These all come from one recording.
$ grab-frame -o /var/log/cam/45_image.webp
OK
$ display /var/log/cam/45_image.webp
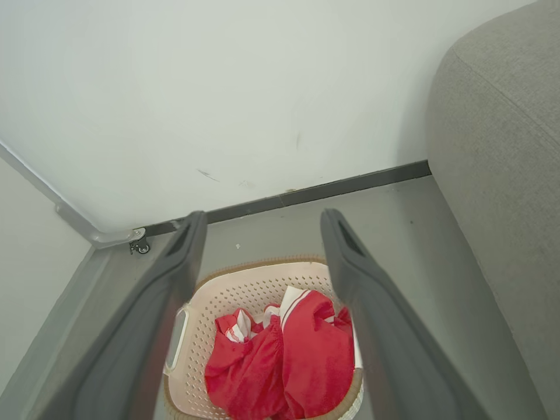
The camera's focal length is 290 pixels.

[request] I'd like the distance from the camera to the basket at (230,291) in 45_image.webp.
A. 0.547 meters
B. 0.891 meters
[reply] A
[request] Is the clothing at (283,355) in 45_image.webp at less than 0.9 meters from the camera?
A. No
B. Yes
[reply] B
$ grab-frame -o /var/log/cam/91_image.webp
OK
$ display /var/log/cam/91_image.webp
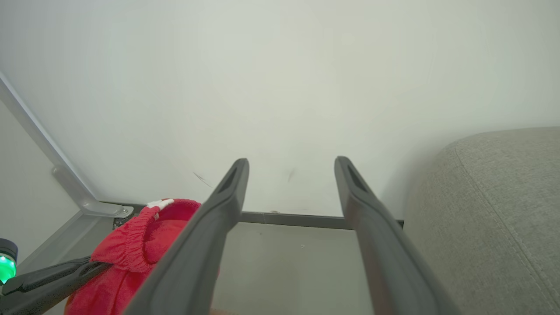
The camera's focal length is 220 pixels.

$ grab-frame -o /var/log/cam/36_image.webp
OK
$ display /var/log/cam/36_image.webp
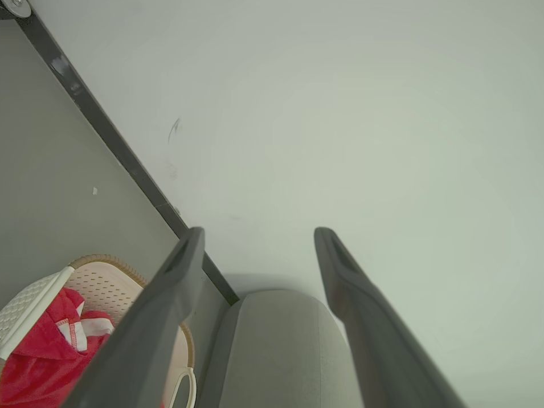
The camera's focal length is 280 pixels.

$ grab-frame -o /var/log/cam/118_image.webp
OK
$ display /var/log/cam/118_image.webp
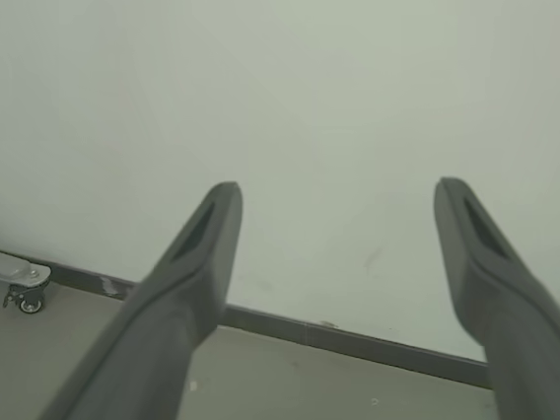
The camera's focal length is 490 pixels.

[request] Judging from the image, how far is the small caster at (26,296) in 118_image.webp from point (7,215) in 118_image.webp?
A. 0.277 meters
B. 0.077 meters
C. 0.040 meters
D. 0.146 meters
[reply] D
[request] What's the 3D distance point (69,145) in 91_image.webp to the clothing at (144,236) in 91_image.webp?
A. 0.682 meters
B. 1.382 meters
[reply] A
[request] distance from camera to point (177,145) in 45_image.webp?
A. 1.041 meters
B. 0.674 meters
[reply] B
